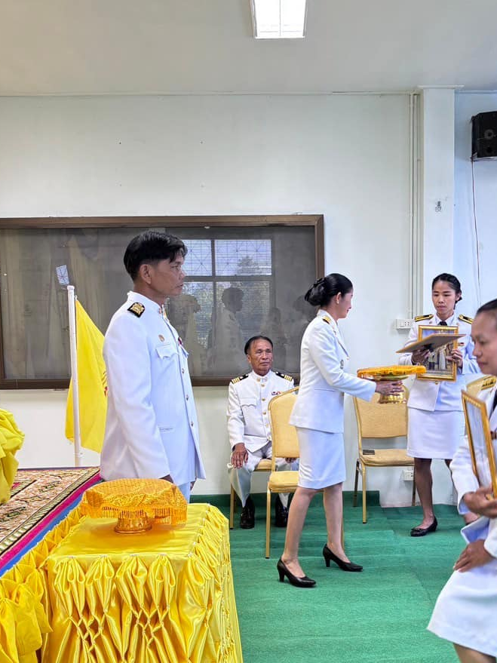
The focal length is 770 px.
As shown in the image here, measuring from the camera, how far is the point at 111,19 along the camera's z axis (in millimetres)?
4495

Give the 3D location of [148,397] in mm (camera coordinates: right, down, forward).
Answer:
(-369, 248, 2850)

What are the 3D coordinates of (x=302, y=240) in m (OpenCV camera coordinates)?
(0.43, -0.70, 5.99)

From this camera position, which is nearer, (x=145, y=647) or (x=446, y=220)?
(x=145, y=647)

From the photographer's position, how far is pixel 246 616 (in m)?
3.61

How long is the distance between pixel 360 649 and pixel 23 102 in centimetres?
465

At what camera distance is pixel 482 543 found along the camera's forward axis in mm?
2276

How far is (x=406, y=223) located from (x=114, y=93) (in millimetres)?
2410

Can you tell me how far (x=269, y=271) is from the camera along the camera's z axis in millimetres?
5997

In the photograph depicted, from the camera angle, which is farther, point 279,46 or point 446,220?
point 446,220

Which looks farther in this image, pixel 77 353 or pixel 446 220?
pixel 446 220

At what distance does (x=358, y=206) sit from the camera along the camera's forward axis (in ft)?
19.6

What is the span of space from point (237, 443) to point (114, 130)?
8.30 feet

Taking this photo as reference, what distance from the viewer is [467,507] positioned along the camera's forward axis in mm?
2331

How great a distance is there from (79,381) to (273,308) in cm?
172

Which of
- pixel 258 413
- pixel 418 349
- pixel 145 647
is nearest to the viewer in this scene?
pixel 145 647

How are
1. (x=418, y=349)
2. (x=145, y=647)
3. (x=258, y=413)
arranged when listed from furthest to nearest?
(x=258, y=413) > (x=418, y=349) > (x=145, y=647)

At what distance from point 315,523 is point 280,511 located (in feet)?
1.20

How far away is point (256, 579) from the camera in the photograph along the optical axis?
13.7 ft

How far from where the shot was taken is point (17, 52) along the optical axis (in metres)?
5.04

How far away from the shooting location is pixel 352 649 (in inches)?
126

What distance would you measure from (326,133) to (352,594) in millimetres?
3571

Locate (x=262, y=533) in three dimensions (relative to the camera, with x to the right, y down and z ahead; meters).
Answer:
(0.10, 1.40, 5.22)
